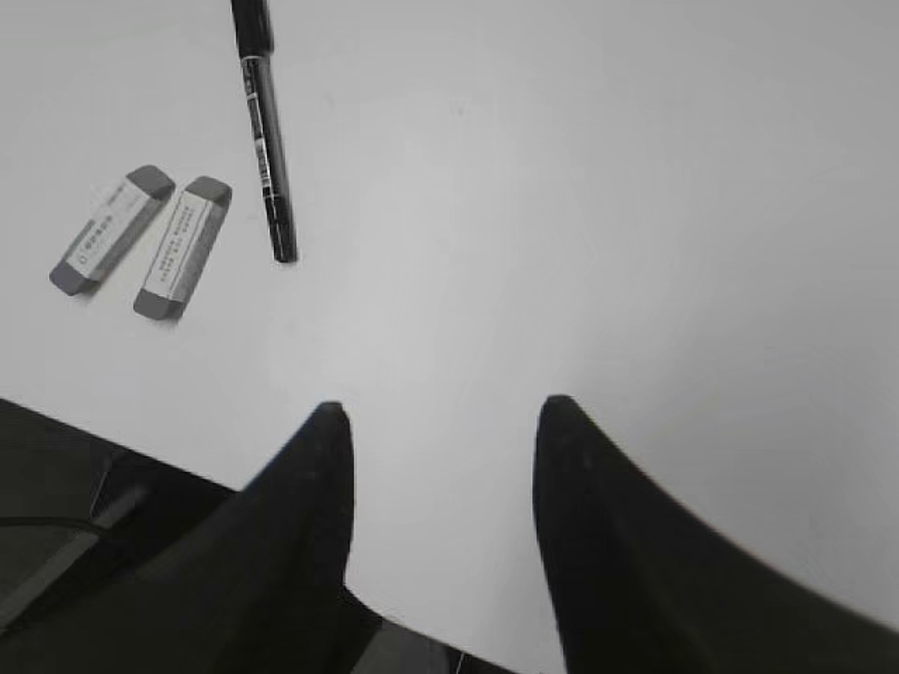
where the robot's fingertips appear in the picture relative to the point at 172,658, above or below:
above
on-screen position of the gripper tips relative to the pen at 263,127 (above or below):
below
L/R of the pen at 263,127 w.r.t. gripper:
left
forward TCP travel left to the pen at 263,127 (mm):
202
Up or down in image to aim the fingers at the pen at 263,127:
up
